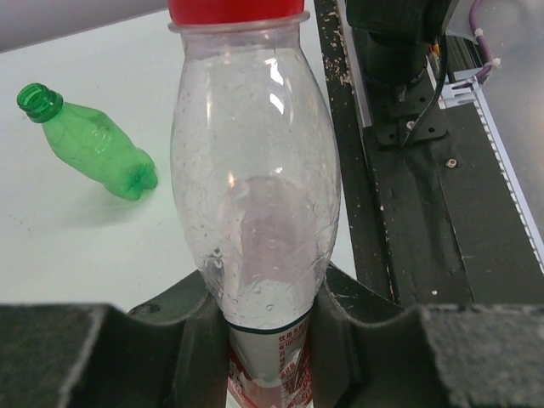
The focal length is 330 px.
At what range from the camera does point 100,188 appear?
0.421 metres

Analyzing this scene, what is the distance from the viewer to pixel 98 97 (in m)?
0.494

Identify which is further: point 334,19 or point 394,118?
point 334,19

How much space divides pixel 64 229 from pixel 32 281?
0.224 ft

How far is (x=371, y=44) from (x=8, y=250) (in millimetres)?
491

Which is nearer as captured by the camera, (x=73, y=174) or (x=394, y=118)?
(x=394, y=118)

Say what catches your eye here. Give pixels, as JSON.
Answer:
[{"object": "clear bottle", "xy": [256, 195]}]

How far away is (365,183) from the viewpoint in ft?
1.165

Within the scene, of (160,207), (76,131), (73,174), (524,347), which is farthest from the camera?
(73,174)

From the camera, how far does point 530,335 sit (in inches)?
1.28

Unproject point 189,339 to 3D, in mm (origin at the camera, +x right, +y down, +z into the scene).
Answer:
(-17, 26, 66)

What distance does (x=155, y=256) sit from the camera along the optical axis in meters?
0.364

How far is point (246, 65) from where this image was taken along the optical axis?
0.237 ft

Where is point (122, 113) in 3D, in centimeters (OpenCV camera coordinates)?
(-21.6, -13.2, 46.7)

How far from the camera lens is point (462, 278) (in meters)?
0.288

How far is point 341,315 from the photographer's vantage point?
2.77 inches

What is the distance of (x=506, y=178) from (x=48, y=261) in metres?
0.508

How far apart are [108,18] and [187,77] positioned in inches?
27.73
